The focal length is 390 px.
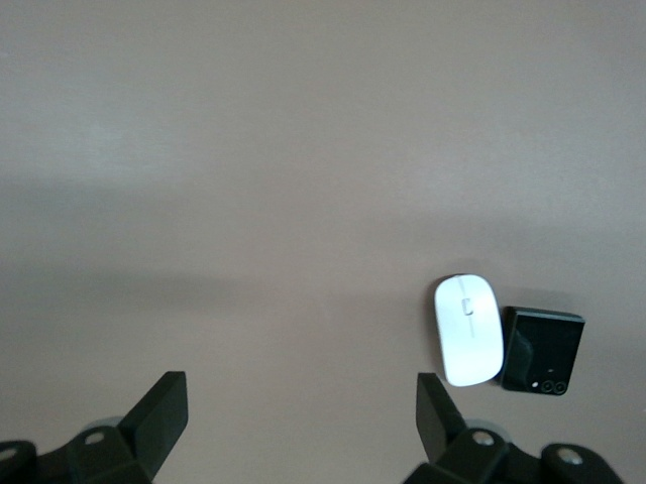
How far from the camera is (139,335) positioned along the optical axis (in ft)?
1.213

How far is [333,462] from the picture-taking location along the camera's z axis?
40.1 cm

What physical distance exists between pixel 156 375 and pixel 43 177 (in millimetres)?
208

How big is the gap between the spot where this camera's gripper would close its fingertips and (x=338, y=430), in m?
0.264

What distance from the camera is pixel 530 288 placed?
0.385m

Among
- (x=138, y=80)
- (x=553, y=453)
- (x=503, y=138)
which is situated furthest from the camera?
(x=503, y=138)

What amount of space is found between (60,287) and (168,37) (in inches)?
9.66

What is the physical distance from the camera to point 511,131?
1.180ft

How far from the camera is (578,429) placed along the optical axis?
0.412 m

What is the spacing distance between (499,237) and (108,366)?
15.56 inches

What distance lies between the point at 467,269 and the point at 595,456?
292 mm

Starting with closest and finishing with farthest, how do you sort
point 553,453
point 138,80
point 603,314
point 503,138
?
point 553,453 < point 138,80 < point 503,138 < point 603,314

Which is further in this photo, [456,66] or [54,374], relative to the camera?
[54,374]

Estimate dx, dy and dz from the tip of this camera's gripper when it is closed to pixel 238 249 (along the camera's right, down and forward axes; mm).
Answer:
(-71, -59, 198)

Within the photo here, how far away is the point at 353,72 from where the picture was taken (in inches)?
13.55

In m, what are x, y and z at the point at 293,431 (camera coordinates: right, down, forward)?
(-0.033, 0.187, 0.393)

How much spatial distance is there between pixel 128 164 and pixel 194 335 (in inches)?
6.59

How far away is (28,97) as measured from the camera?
0.333m

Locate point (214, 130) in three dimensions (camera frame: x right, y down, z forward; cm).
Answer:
(-9.9, -10.3, 34.5)

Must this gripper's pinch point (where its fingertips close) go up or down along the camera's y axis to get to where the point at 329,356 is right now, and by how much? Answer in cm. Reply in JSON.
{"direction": "down", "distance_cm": 4.6}

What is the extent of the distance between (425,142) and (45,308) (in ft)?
1.257

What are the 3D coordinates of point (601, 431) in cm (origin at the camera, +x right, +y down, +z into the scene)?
(29.3, 19.7, 41.3)

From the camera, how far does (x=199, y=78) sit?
0.338 metres

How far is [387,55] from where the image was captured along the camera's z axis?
1.128 feet

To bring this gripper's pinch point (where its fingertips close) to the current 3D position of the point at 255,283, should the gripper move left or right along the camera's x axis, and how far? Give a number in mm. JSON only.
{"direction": "left", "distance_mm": 56}

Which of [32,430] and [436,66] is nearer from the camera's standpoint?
[436,66]

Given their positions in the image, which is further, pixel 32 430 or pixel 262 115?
pixel 32 430
